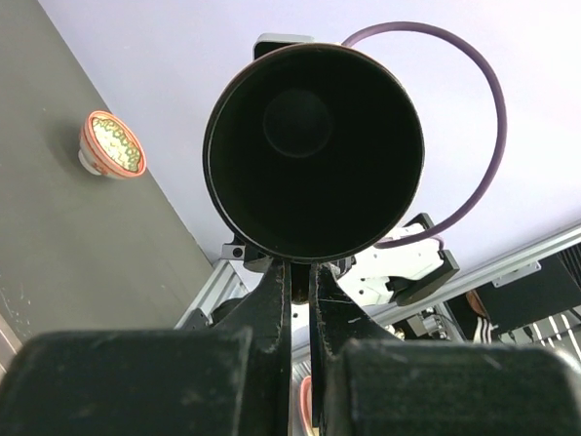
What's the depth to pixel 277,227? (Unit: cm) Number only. 13
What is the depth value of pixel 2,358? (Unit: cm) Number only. 36
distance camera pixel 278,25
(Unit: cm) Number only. 71
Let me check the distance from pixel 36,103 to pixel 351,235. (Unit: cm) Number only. 62
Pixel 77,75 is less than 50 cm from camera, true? no
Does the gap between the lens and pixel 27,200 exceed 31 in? no
